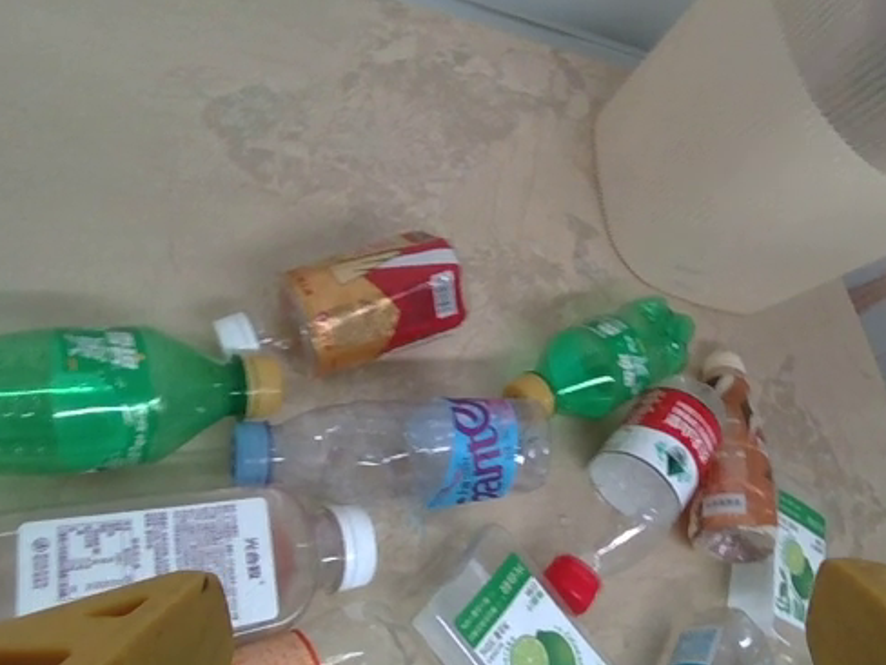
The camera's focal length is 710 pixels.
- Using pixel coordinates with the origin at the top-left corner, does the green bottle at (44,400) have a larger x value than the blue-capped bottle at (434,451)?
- no
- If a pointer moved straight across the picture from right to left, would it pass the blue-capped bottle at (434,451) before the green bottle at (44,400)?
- yes
